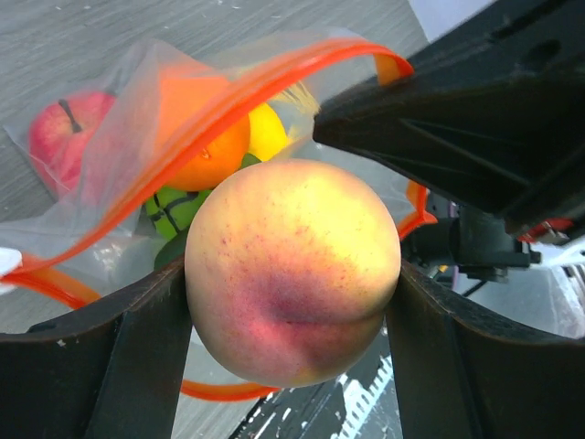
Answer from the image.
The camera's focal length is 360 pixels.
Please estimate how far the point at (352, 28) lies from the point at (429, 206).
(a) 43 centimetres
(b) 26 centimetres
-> (b) 26 centimetres
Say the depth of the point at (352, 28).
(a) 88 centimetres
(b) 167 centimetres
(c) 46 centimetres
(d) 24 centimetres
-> (c) 46 centimetres
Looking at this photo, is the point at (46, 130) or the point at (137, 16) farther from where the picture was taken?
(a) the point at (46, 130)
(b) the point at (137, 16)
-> (b) the point at (137, 16)
